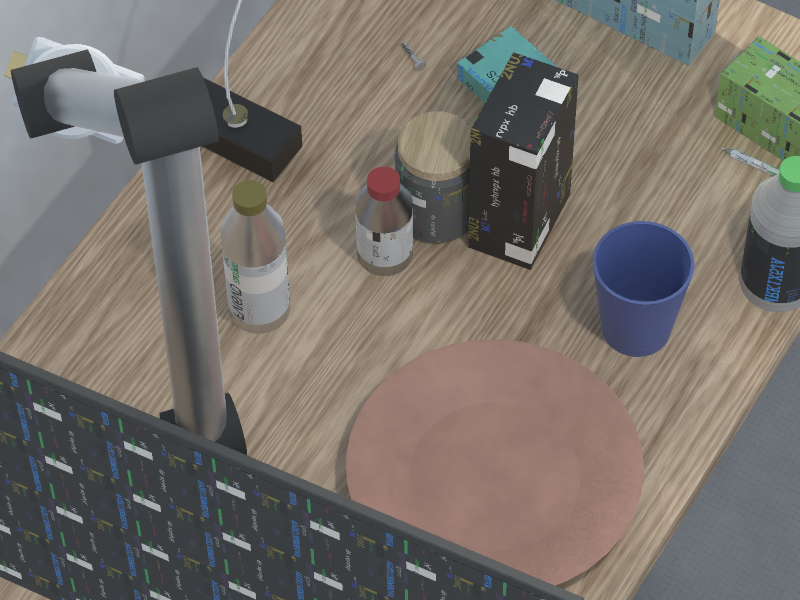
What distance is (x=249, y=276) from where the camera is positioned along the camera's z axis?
8.241 feet

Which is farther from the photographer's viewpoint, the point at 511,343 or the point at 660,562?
the point at 660,562

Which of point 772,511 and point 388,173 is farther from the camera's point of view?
point 772,511

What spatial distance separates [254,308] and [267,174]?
178mm

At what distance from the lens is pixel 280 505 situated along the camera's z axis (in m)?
1.967

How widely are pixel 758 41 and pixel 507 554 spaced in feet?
1.916

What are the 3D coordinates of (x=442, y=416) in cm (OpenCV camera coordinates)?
(3.8, 10.5, 253.2)

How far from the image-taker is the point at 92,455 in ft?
6.709

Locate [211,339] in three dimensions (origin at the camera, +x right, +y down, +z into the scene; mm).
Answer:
(-148, 31, 2197)

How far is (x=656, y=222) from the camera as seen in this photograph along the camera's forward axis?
104.56 inches

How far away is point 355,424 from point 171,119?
2.042ft

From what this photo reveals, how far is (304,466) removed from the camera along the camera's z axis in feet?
8.231

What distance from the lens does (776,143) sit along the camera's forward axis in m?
2.682

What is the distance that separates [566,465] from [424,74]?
46.6 cm

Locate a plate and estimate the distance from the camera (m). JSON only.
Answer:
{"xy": [501, 455], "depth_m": 2.509}

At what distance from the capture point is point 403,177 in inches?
101.46

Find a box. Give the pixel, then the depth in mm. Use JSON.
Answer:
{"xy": [521, 160], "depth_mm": 2493}

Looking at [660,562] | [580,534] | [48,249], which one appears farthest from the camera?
[660,562]

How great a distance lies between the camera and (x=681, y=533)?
3.541 m
